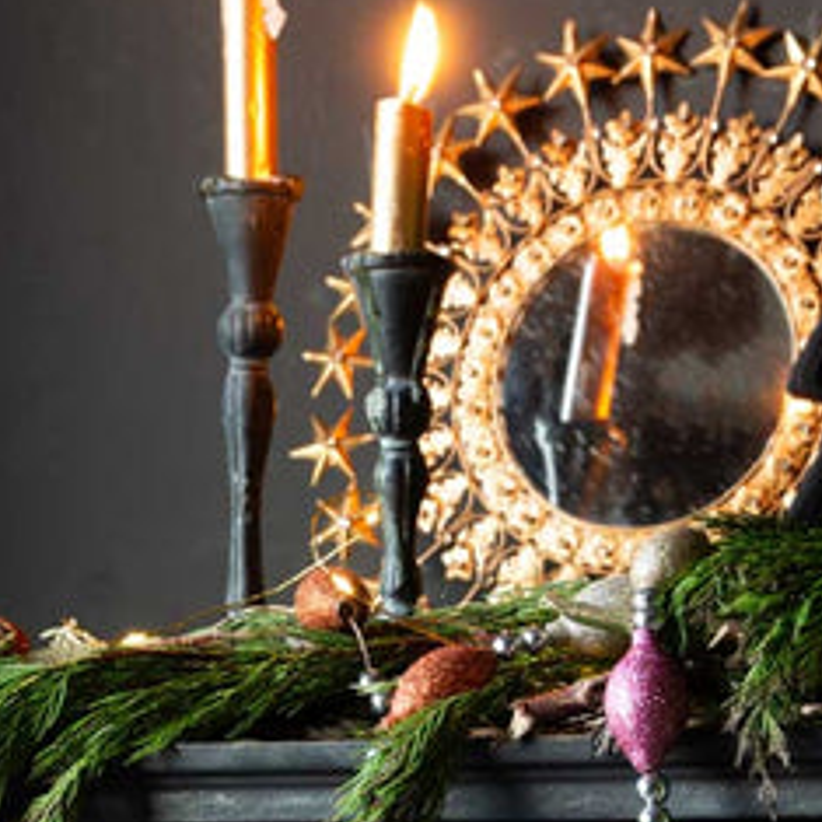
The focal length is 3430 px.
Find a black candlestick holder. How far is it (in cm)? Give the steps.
Location: (250, 355)
Opposite edges: (246, 603), (253, 180)
Size in pixels = √((253 - 246)² + (603 - 180)²) = 423 px
Real size ≈ 23.1 cm
Depth = focal length · real size / size in pixels = 3430 · 23.1 / 423 = 187.3 cm
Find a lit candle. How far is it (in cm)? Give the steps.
Location: (404, 145)
Opposite edges: (386, 253), (424, 5)
Size in pixels = √((424 - 386)² + (253 - 5)²) = 251 px
Real size ≈ 13.3 cm
Depth = focal length · real size / size in pixels = 3430 · 13.3 / 251 = 181.7 cm
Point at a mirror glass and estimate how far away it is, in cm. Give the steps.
Location: (645, 376)
Opposite edges: (557, 505), (736, 246)
Size in pixels = √((736 - 557)² + (505 - 246)²) = 315 px
Real size ≈ 21.6 cm
Depth = focal length · real size / size in pixels = 3430 · 21.6 / 315 = 235.2 cm
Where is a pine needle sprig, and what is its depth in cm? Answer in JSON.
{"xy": [421, 771], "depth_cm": 157.3}
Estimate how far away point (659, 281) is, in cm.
235.7
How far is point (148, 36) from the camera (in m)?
2.649
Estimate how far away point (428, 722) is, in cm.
157.4
